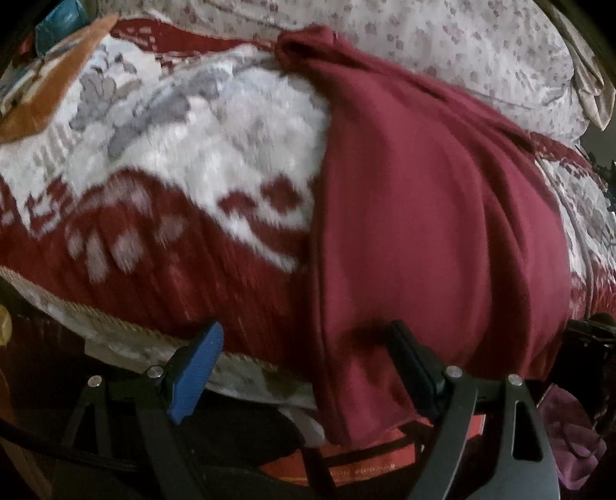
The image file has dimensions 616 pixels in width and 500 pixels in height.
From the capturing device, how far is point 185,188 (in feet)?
0.385

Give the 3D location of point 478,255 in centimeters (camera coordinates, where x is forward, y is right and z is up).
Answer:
(12.4, 11.3, 0.2)

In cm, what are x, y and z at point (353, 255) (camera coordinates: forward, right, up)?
(11.5, 2.4, 0.1)

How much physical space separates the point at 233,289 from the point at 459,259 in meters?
0.133

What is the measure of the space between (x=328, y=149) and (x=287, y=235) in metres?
0.064

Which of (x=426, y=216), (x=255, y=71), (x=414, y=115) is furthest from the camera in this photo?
(x=255, y=71)

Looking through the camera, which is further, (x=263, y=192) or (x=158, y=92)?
(x=158, y=92)

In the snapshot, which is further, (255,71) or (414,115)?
(255,71)

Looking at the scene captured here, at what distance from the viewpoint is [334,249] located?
0.115 meters

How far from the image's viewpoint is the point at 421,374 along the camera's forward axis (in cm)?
6.9

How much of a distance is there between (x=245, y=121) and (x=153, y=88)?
0.171m

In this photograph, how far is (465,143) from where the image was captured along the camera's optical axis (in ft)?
0.527

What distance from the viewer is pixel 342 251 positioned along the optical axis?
11.5 centimetres

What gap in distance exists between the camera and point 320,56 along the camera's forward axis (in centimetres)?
18.7

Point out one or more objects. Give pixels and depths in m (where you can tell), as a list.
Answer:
- dark red garment [435,215]: 0.127 m
- floral sheet [443,46]
- plush red-and-white blanket [185,162]: 0.124 m

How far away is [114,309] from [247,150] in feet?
0.432

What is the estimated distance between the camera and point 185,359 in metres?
0.075

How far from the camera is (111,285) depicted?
102 millimetres
